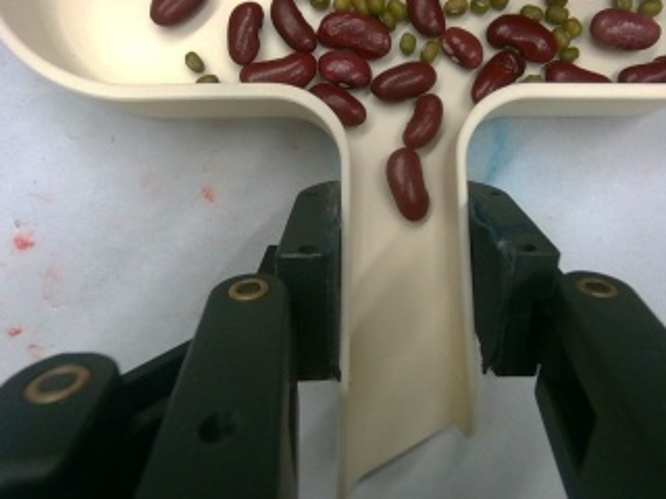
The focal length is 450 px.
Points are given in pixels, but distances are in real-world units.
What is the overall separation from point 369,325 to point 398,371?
0.45 inches

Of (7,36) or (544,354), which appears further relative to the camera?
(7,36)

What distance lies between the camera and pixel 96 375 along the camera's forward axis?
4.3cm

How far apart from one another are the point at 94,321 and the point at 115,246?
1.8 cm

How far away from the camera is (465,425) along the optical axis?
9.1 centimetres

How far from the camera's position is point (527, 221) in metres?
0.067

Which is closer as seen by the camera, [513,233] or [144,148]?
[513,233]

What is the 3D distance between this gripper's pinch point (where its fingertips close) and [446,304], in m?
0.023

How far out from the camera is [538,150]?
10.7 centimetres

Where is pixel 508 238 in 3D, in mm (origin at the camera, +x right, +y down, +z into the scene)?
(25, -2, 62)

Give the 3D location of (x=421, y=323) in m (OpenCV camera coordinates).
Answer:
(0.019, 0.016, 0.095)

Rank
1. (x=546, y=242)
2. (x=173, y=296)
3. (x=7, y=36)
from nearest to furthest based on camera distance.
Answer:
(x=546, y=242), (x=7, y=36), (x=173, y=296)

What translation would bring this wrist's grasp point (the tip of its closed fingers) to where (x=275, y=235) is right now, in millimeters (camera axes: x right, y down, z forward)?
(-28, 1, 4)

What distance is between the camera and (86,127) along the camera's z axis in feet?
0.380

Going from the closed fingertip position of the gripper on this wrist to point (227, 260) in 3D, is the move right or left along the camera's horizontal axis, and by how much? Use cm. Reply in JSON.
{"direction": "left", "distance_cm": 4.0}

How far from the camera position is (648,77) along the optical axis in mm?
91

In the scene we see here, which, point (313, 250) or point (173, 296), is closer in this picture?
point (313, 250)

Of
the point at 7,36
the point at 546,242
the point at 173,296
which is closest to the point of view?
the point at 546,242

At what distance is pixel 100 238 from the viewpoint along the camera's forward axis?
0.114 m

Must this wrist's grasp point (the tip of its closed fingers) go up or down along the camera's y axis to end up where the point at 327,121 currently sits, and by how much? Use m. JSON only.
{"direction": "up", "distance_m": 0.019}

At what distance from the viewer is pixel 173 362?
0.053 meters

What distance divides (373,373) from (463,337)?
0.068 feet

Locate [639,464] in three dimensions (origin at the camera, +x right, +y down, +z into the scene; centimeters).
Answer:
(2.4, 1.7, 3.4)

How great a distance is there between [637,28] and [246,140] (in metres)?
0.092

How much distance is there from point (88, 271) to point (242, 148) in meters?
0.047

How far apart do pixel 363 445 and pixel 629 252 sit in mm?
78

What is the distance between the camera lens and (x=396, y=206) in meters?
0.098
